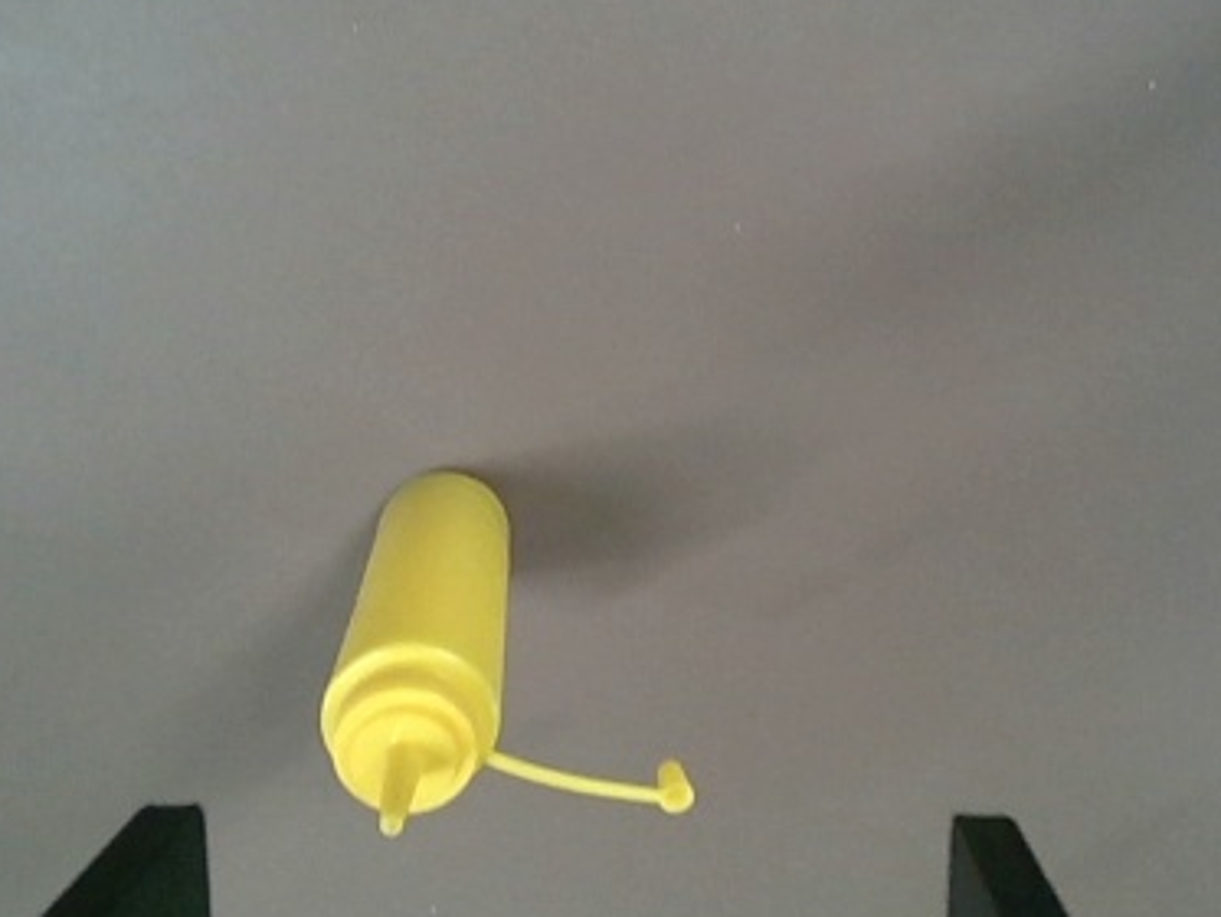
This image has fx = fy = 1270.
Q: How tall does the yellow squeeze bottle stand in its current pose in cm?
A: approximately 15.5 centimetres
